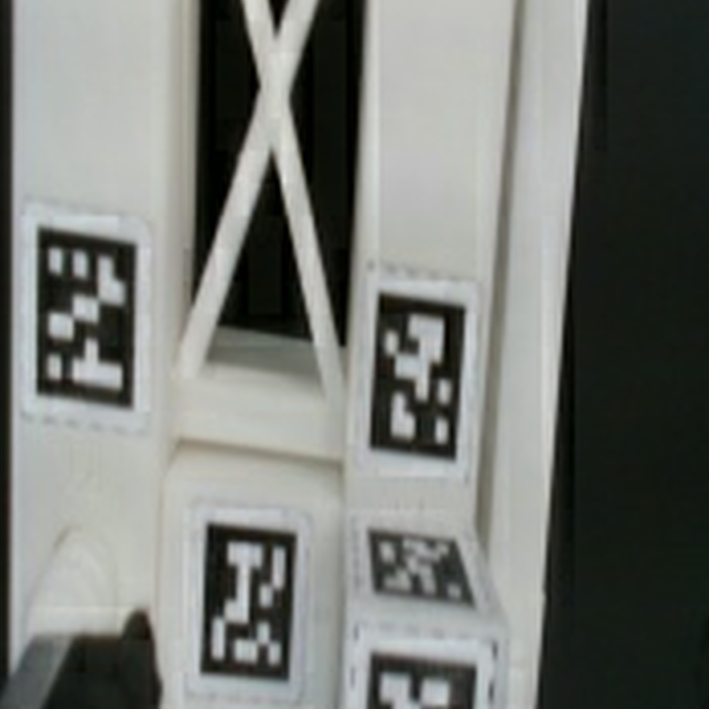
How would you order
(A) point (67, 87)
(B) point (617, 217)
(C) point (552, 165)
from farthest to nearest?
(B) point (617, 217) > (C) point (552, 165) > (A) point (67, 87)

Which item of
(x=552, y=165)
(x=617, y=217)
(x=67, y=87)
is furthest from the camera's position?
(x=617, y=217)

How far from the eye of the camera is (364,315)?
5.51 inches

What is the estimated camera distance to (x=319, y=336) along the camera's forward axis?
0.149 m

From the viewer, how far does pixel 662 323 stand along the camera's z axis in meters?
0.240

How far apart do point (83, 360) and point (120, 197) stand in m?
0.021

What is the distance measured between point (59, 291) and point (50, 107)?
2.1 centimetres

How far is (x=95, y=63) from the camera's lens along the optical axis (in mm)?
131

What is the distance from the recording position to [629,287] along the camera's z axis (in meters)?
0.238

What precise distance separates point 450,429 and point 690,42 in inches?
6.02

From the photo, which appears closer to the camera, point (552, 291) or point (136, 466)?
point (136, 466)

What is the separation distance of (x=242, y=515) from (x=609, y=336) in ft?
0.512

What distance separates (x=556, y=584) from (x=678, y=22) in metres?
0.126

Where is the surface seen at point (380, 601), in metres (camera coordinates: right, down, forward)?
(0.005, 0.025, 0.118)

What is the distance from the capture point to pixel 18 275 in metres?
0.135

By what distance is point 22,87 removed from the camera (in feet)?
0.429

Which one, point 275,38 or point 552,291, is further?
point 552,291

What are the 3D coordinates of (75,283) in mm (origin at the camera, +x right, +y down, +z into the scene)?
(-57, -8, 135)

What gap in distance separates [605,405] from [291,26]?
0.157 metres

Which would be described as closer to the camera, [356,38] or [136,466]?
[136,466]

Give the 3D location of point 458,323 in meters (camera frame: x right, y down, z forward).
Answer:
(0.023, -0.004, 0.140)

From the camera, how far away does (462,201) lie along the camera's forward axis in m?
0.139

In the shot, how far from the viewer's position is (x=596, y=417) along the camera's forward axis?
24.3cm
